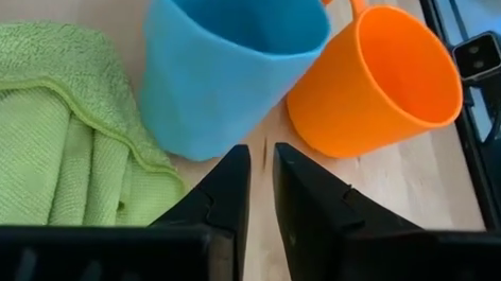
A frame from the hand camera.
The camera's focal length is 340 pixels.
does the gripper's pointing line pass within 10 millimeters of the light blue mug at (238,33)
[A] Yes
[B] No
B
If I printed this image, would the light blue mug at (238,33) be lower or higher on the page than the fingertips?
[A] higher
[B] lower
A
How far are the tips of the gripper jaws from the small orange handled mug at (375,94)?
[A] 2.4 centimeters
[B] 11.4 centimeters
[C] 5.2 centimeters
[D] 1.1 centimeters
B
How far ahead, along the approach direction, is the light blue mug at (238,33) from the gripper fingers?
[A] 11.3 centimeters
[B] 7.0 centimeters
A
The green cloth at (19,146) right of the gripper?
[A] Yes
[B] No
B
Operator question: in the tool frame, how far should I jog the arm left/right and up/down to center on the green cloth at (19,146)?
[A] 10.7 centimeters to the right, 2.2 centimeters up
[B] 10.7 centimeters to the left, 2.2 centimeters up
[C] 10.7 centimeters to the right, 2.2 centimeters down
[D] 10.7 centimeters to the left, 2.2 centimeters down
D
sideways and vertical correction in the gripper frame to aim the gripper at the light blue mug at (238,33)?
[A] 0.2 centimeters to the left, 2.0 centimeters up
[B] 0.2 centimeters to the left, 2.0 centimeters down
A
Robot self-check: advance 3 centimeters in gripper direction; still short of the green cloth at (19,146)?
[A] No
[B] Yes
B
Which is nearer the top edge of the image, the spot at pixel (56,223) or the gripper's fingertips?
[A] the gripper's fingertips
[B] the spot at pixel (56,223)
A
